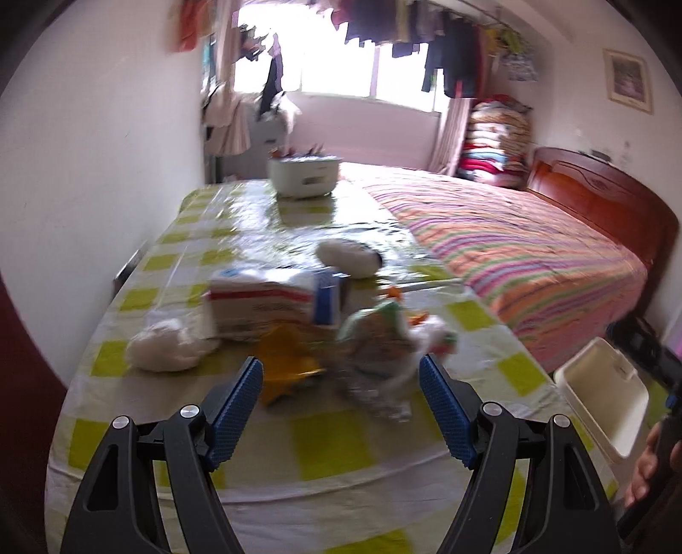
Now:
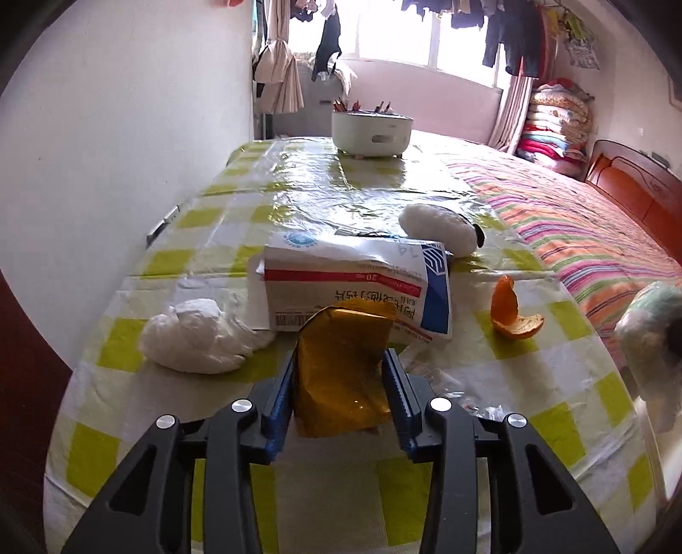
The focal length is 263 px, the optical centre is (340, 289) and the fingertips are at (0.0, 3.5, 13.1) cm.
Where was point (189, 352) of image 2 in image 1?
[161, 356]
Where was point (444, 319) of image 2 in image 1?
[328, 317]
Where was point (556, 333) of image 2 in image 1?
[453, 326]
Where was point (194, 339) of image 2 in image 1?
[164, 346]
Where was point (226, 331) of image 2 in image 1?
[186, 340]
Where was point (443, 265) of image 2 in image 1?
[330, 283]
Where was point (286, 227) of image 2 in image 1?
[228, 266]
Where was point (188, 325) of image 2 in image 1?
[160, 337]
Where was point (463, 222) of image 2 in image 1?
[362, 249]
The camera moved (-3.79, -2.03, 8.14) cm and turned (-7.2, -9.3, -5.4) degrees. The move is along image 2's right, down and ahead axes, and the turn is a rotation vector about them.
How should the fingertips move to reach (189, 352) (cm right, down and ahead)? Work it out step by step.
Match in image 1: (161, 356)
Lens distortion: too large to triangulate
Depth ≈ 14.7 cm
Right of the camera ≈ -9.8 cm
Down from the camera ≈ 4.1 cm
Offset = (right, down, depth) - fingertips = (-9.8, 4.1, 14.7) - (0.0, 3.5, 13.1) = (-9.8, 0.6, 1.6) cm
Would closing now pinch that exact spot? no
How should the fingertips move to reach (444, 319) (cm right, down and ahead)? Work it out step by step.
Match in image 1: (328, 317)
Lens distortion: too large to triangulate
Depth ≈ 16.0 cm
Right of the camera ≈ 6.7 cm
Down from the camera ≈ 2.0 cm
Offset = (right, down, depth) - fingertips = (6.7, 2.0, 16.0) - (0.0, 3.5, 13.1) = (6.7, -1.5, 2.9) cm
Would closing now pinch that exact spot? no
